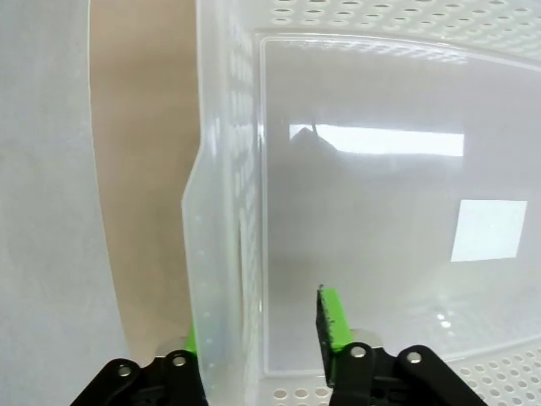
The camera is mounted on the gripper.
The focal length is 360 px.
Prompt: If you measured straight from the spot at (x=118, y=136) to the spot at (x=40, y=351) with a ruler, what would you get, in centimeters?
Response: 142.2

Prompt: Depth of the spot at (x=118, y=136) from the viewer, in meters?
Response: 0.159

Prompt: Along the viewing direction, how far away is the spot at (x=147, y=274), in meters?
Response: 0.177

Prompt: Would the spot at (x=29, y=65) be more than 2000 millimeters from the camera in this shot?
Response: No

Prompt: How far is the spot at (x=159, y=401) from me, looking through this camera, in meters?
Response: 0.091

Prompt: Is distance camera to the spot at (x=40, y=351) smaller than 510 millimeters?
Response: No

